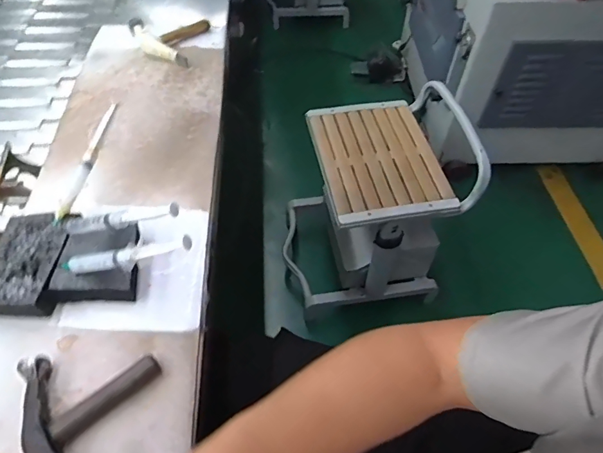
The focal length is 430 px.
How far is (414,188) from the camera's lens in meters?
0.985

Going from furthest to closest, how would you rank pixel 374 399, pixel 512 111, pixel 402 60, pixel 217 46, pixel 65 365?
pixel 402 60, pixel 512 111, pixel 217 46, pixel 65 365, pixel 374 399

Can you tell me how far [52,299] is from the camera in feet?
1.592

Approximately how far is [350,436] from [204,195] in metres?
0.380

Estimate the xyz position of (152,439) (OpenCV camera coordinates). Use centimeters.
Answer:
(-14.5, 20.6, 41.7)

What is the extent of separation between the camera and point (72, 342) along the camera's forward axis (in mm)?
474

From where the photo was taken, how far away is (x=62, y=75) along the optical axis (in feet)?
2.805

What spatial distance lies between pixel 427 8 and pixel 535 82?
1.593 ft

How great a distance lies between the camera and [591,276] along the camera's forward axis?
57.06 inches

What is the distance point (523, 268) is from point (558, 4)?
84.0cm

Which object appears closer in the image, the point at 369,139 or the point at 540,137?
the point at 369,139

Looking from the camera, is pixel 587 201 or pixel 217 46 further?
pixel 587 201

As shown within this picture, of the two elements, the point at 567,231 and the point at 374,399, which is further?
the point at 567,231

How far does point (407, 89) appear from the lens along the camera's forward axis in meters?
1.984

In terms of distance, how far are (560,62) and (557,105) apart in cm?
17.0

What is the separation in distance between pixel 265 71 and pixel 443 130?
0.785 metres

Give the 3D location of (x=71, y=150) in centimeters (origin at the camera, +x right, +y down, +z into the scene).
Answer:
(-34.8, -11.4, 65.2)

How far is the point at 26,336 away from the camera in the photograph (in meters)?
0.485

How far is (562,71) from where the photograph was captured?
1.318 m

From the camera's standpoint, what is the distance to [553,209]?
5.228 feet

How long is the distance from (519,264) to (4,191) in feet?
4.966

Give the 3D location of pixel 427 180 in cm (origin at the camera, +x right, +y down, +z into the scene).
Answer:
(29.3, -10.7, 100.0)

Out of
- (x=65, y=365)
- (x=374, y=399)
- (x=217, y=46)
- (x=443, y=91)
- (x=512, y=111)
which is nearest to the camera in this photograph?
(x=374, y=399)
